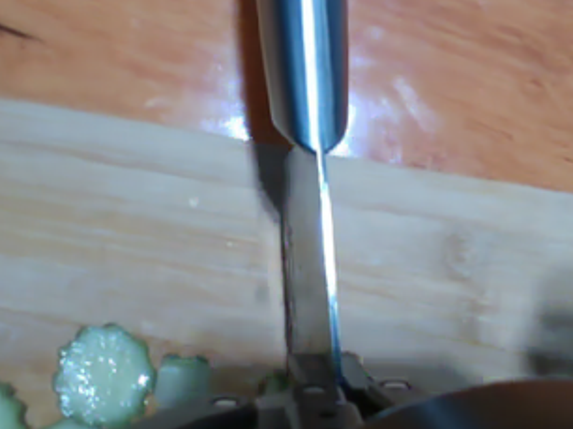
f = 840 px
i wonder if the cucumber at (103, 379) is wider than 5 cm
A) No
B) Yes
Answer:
A
